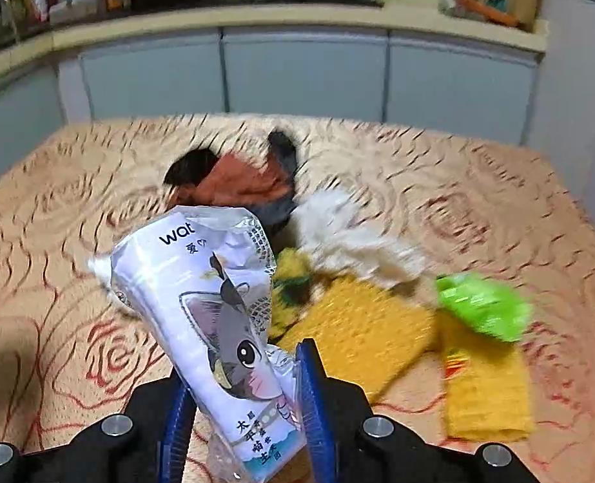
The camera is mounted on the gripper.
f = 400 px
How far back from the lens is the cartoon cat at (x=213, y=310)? about 9.9 cm
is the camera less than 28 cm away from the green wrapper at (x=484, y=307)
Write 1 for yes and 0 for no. 1
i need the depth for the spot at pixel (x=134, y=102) about 87.0 cm
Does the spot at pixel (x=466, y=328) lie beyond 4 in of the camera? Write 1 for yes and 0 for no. 1
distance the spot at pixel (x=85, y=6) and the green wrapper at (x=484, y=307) about 132.8 cm
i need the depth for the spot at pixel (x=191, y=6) about 79.3 cm
